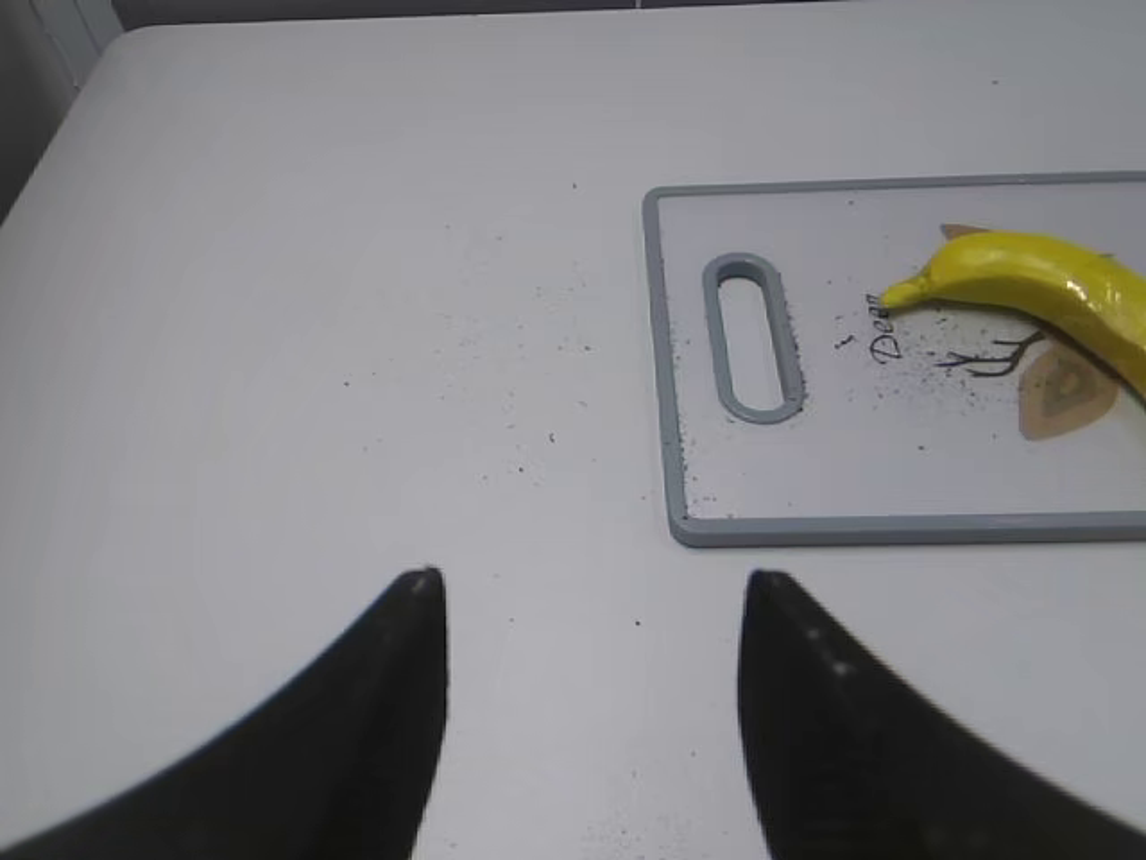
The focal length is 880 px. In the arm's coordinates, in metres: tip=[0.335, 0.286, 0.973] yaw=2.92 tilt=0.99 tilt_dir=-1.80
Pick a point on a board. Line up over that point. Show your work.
Board: pixel (668, 432)
Where the gripper would land: below the image
Offset right in the image ~ 0.042 m
Offset up in the image ~ 0.181 m
Image right, in the arm's axes = (cos(yaw), sin(yaw)) = (cos(2.92), sin(2.92)) = (-0.976, 0.220)
Image up, in the arm's axes = (-sin(yaw), cos(yaw)) = (-0.220, -0.976)
Move = offset right * image right + offset up * image up = 0.042 * (-0.976, 0.220) + 0.181 * (-0.220, -0.976) = (-0.081, -0.167) m
New position = tip + move = (0.335, 0.286) + (-0.081, -0.167) = (0.254, 0.119) m
Distance to move = sqrt((-0.081)**2 + (-0.167)**2) = 0.186 m
Lined up to begin with (within 0.02 m)? 0.186 >= 0.02, so no
